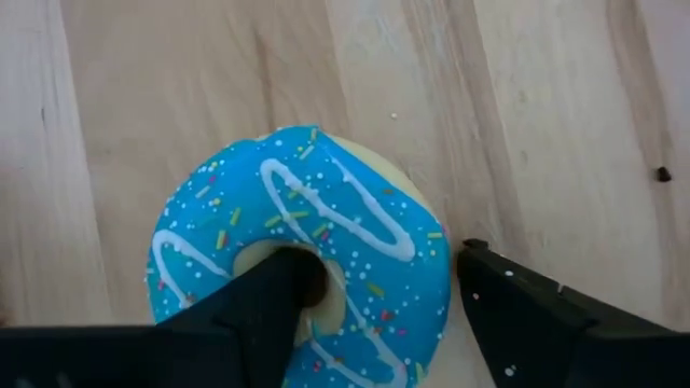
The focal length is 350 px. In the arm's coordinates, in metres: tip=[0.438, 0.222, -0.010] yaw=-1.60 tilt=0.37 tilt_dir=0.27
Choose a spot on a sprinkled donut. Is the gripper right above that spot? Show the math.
Sprinkled donut: at (372, 253)
Spot straight below the gripper: (381, 254)
Offset right in the picture ≈ -0.001 m
Offset up in the picture ≈ 0.005 m
Picture right, in the arm's axes = (cos(yaw), sin(yaw)) = (cos(-1.60), sin(-1.60)) = (-0.029, -1.000)
Picture up, in the arm's axes = (-sin(yaw), cos(yaw)) = (1.000, -0.029)
Move = offset right · picture right + offset up · picture up = -0.001 · (-0.029, -1.000) + 0.005 · (1.000, -0.029) = (0.005, 0.001) m
New position = tip + move = (0.438, 0.222) + (0.005, 0.001) = (0.443, 0.223) m
Length of the move = √(0.005² + 0.001²) = 0.005 m
Lined up (within 0.02 m)? 0.005 < 0.02, so yes
